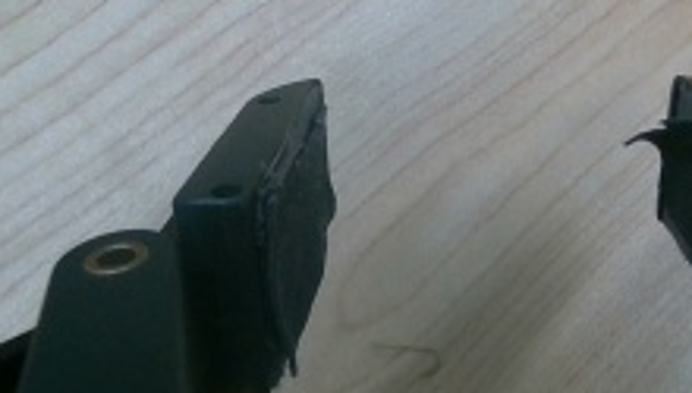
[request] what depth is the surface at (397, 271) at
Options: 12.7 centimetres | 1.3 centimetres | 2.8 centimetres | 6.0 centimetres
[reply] 12.7 centimetres
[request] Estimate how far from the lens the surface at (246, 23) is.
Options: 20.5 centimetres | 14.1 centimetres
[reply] 14.1 centimetres
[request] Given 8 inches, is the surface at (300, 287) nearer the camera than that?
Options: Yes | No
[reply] Yes
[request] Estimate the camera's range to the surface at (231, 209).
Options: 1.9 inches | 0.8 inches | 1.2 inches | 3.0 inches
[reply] 3.0 inches
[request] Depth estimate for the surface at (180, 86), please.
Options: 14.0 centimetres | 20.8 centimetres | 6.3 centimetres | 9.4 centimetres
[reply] 14.0 centimetres
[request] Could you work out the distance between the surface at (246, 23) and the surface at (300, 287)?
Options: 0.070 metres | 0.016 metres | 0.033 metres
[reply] 0.070 metres
